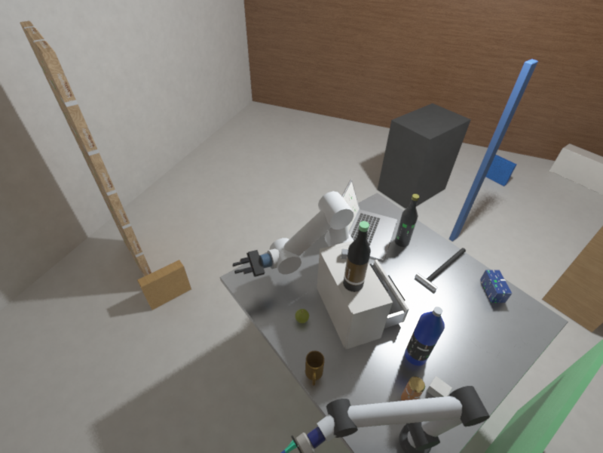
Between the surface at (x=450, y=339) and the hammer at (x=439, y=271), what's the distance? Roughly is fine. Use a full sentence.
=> Taking depth into account, the surface at (x=450, y=339) and the hammer at (x=439, y=271) are 0.3 m apart.
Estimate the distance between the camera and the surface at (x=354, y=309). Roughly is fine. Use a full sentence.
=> The surface at (x=354, y=309) lies at roughly 1.2 m from the camera.
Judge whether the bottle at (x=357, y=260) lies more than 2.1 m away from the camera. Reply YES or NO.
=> NO.
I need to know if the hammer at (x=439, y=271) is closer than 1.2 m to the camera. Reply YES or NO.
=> NO.
